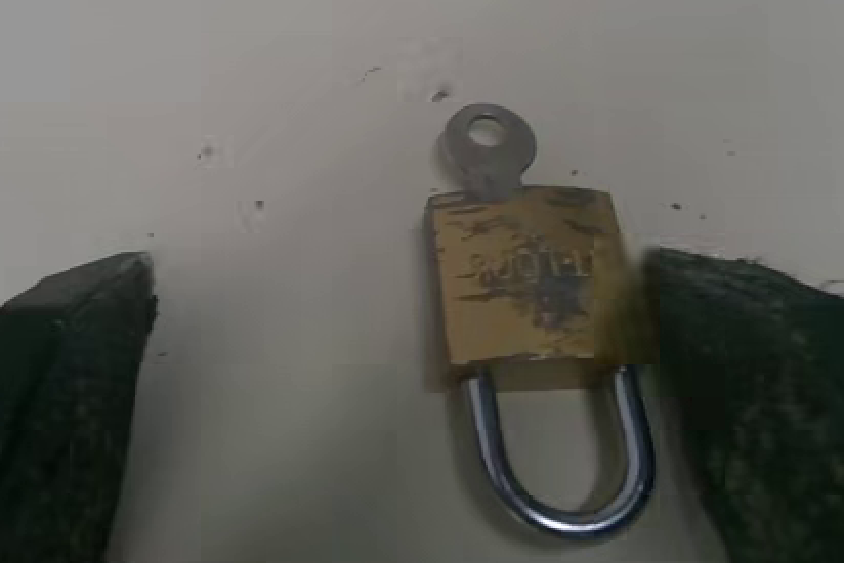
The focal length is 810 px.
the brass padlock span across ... 2.2 cm
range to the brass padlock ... 9.9 cm
